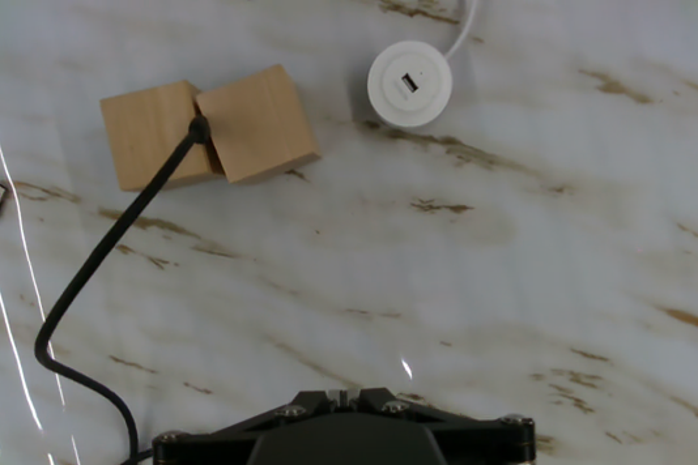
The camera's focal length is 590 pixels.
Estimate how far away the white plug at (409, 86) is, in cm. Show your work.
Physical size ~ 5.9 cm
Opposite edges: (409, 41), (409, 127)
Size in pixels = 127 - 41 = 86 px
Distance from the camera = focal length * physical size / size in pixels = 590 * 5.9 / 86 = 40.5 cm
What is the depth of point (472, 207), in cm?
43.8
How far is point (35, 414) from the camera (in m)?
0.464
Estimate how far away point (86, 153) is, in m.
0.446
